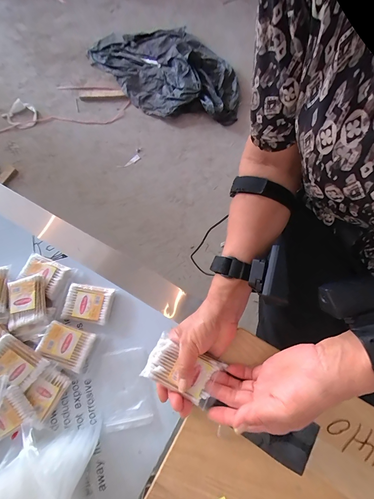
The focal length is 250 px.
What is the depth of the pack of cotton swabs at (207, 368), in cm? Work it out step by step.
Edges: (145, 365), (215, 401)
Actual span ~ 10.0 cm
Span in pixels = sqrt((215 - 145)**2 + (401 - 365)**2) = 79 px
Depth = focal length * actual span / span in pixels = 250 * 10.0 / 79 = 31.6 cm
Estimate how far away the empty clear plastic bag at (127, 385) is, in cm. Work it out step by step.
Edges: (128, 348), (128, 429)
Actual span ~ 12.1 cm
Span in pixels = 429 - 348 = 81 px
Depth = focal length * actual span / span in pixels = 250 * 12.1 / 81 = 37.3 cm
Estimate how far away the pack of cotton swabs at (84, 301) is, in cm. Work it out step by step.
Edges: (65, 301), (111, 307)
Actual span ~ 7.6 cm
Span in pixels = sqrt((111 - 65)**2 + (307 - 301)**2) = 46 px
Depth = focal length * actual span / span in pixels = 250 * 7.6 / 46 = 41.3 cm
